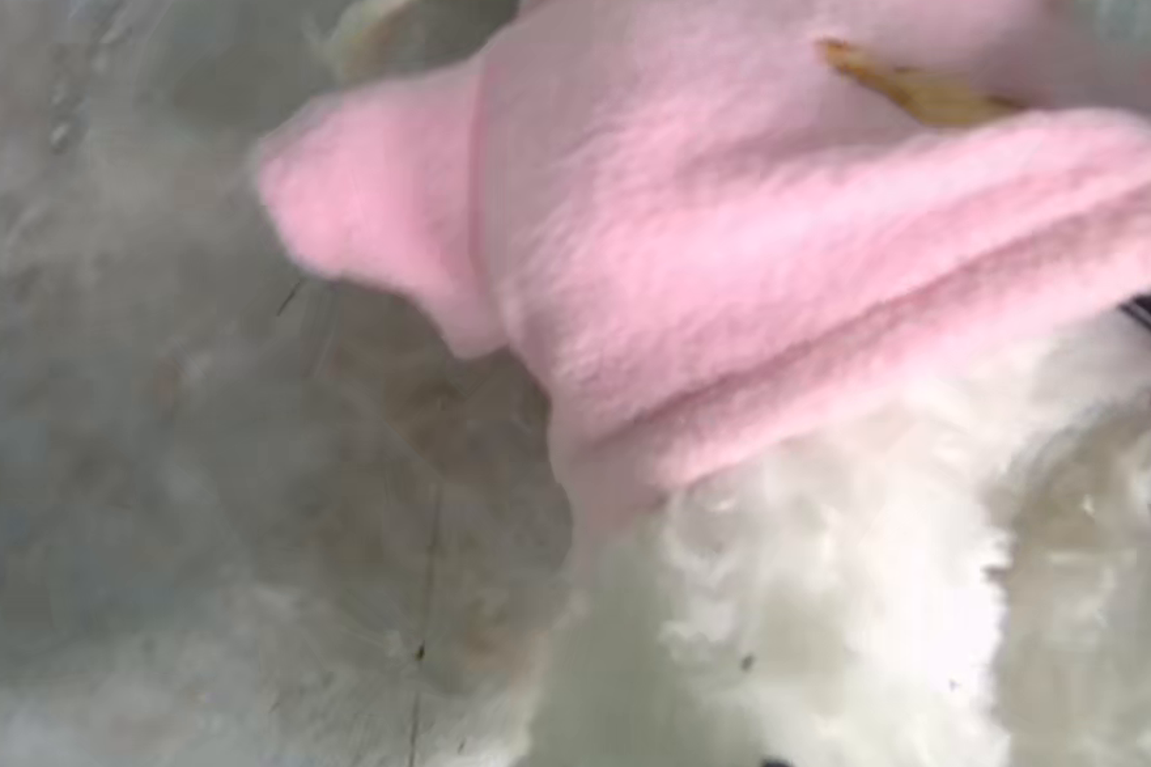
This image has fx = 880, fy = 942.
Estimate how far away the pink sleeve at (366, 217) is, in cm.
11.7
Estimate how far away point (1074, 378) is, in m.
0.12
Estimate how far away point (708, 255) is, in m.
0.10
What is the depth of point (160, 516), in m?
0.17
